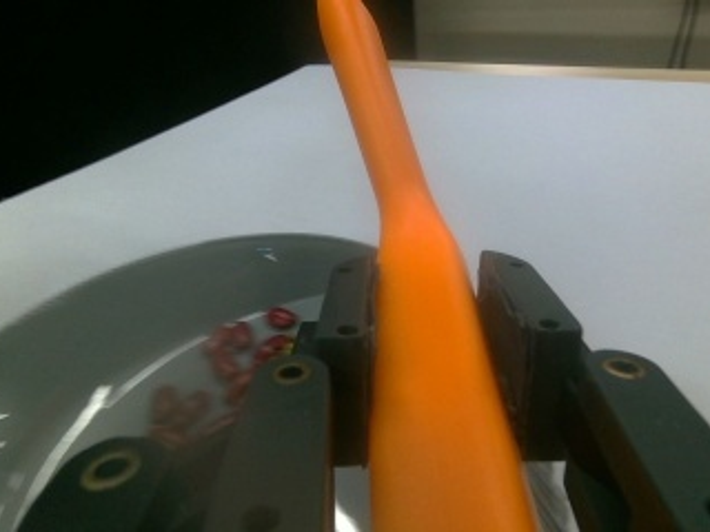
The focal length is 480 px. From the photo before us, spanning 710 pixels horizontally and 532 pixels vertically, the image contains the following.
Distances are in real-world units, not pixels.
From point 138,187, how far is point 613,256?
0.31 metres

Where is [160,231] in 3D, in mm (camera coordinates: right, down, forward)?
(-112, -20, 286)

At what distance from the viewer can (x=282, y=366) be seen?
0.237 feet

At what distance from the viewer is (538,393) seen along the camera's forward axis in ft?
0.24

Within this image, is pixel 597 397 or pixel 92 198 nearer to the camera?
pixel 597 397

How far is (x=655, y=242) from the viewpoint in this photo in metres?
0.20

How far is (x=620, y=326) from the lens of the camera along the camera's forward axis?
165 mm

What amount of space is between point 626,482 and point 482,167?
9.70 inches

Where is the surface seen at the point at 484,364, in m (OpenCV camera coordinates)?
(0.022, 0.017, 0.081)

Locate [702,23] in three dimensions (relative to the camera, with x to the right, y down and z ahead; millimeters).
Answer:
(838, -587, 1107)

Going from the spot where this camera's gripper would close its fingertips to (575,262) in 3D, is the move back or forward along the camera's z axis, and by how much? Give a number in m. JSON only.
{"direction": "forward", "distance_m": 0.085}

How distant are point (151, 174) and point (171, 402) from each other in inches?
9.30

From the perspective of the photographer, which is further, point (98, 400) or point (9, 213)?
point (9, 213)

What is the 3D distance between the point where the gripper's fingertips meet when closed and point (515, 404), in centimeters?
3.9

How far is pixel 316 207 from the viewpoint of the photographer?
0.28 m

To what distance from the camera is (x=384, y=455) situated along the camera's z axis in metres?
0.07

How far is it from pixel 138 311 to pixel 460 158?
0.656ft

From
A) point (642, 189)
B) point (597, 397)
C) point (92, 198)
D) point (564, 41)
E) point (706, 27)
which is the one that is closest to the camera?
point (597, 397)

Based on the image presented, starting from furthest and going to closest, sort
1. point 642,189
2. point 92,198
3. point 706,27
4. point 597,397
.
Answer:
point 706,27 → point 92,198 → point 642,189 → point 597,397

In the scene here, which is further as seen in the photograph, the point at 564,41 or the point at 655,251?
the point at 564,41

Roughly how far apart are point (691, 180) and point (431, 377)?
0.742ft

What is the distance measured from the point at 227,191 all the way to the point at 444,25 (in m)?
1.41

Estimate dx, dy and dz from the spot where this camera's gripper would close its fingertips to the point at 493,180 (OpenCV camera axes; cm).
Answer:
(6.2, -5.4, 15.3)

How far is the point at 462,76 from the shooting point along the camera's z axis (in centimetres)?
42.7

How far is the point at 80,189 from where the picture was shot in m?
0.37

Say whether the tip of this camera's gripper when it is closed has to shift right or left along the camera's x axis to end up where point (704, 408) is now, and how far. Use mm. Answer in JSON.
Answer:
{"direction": "right", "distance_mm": 86}

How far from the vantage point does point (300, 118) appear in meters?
0.41
